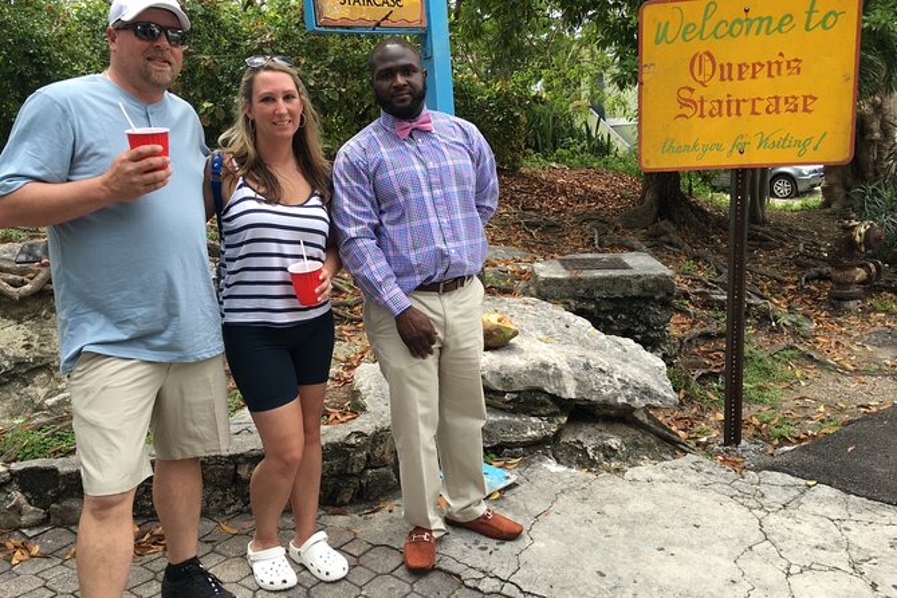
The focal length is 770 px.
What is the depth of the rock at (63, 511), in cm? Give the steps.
Edges: (48, 510), (81, 510)
Actual span ≈ 13.9 cm
Apparent span = 81 - 48 = 33 px
Depth = focal length * actual span / apparent span = 770 * 13.9 / 33 = 324.3 cm
